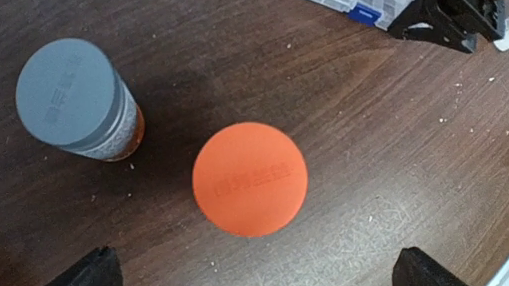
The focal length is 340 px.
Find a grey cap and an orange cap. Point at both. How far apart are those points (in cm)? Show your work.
Grey cap: at (66, 92), depth ≈ 13.8 cm
Orange cap: at (249, 178), depth ≈ 14.5 cm
Gap across the image ≈ 9.2 cm
Depth gap = 14.5 - 13.8 = 0.7 cm
Distance = sqrt(gap across the image^2 + depth gap^2) = sqrt(9.2^2 + 0.7^2) = 9.2 cm
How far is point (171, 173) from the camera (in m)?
0.240
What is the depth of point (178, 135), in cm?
24.9
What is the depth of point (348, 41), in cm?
29.7
